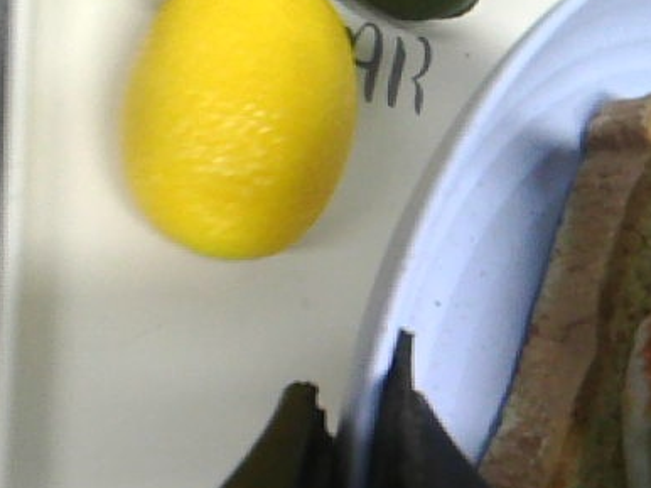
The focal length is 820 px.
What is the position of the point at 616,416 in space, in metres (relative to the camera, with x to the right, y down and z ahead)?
(0.058, 0.034, 0.162)

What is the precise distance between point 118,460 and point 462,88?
0.187 metres

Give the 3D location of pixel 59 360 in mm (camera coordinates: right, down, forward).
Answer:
(-66, 29, 209)

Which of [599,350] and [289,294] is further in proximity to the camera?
[289,294]

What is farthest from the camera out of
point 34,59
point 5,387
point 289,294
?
point 289,294

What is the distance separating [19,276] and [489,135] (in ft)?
0.393

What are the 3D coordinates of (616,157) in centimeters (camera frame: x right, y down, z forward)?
(6.4, -1.9, 18.1)

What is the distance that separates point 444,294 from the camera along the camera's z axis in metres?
0.163

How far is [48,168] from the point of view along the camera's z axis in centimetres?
21.8

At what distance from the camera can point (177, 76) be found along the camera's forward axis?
0.193m

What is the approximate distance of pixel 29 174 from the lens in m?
0.214

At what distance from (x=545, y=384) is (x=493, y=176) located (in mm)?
44

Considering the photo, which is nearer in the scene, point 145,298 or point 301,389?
point 301,389

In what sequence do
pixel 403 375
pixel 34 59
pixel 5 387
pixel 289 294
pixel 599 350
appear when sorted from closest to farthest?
pixel 403 375 < pixel 599 350 < pixel 5 387 < pixel 34 59 < pixel 289 294

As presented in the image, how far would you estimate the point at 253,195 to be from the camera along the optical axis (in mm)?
208

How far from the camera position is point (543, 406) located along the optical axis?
0.166m

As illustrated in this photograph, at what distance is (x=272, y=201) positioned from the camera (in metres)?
0.211

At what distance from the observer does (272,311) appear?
0.810 feet

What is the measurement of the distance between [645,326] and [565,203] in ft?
0.115

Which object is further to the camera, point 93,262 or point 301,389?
point 93,262

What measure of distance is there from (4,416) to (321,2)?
13.1 centimetres

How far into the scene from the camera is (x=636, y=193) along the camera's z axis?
17.4 cm

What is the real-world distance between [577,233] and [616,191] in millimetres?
12
